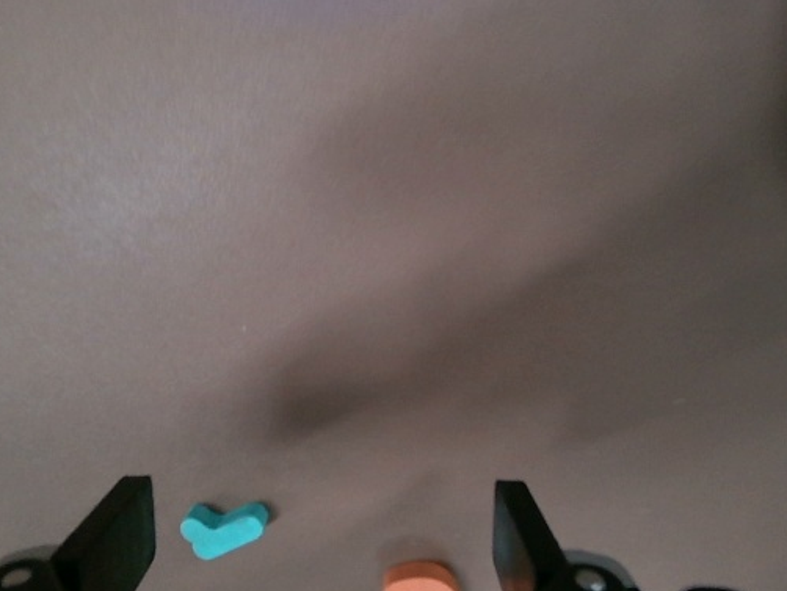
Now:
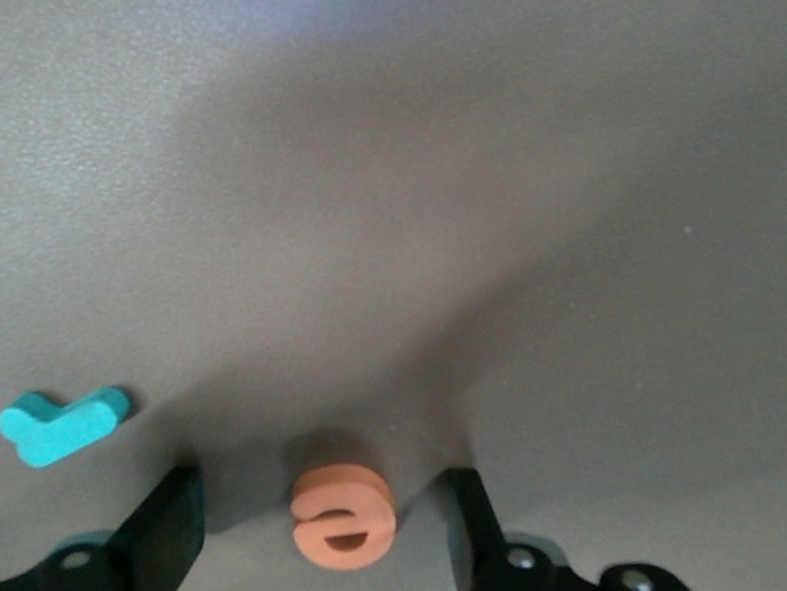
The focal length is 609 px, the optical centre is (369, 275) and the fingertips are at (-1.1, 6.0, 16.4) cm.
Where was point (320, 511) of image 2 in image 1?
out of view
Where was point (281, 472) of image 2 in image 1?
[376, 569]
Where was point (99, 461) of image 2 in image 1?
[251, 559]
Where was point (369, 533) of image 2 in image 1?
out of view
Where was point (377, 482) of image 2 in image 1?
[447, 577]
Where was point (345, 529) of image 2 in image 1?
out of view
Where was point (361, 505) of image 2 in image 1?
out of view
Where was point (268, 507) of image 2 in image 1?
out of view
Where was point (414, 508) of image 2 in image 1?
out of view
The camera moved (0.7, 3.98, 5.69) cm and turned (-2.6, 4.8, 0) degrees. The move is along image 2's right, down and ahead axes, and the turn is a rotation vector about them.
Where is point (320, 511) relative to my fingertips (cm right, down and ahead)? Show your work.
Match in image 1: out of view, so can't triangulate
Depth ≈ 14.4 cm
Right of the camera = (x − centre x) × depth ÷ focal length = (320 − 369) × 14.4 ÷ 609 = -1.2 cm
Down from the camera = (y − centre y) × depth ÷ focal length = (511 − 275) × 14.4 ÷ 609 = 5.6 cm
Offset = (right, down, depth) − fingertips = (-1.2, 5.6, 14.4) − (-1.1, 6.0, 16.4) = (-0.1, -0.4, -2.0) cm
Between the fingers? yes
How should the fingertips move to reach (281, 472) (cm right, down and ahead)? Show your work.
Match in image 1: (376, 569)
Lens distortion: small
With the camera's turn undone = (376, 569) rotated by (2.6, -4.8, 0) degrees = (325, 536)
Disparity in y = 536 − 472 = 64 px
Pixels from centre = 536 − 275 = 261 px
Depth = (focal length × move down − pixels from centre × move ahead) ÷ disparity = (609 × 3.98 − 261 × 5.69) ÷ 64 = (2423.82 − 1485.09) ÷ 64 = 938.73 ÷ 64 = 14.7 cm
Right of the camera = (x − centre x) × depth ÷ focal length = (281 − 369) × 14.7 ÷ 609 = -2.1 cm
Down from the camera = (y − centre y) × depth ÷ focal length = (472 − 275) × 14.7 ÷ 609 = 4.8 cm
Offset = (right, down, depth) − fingertips = (-2.1, 4.8, 14.7) − (-1.1, 6.0, 16.4) = (-1.0, -1.2, -1.7) cm
Between the fingers? maybe
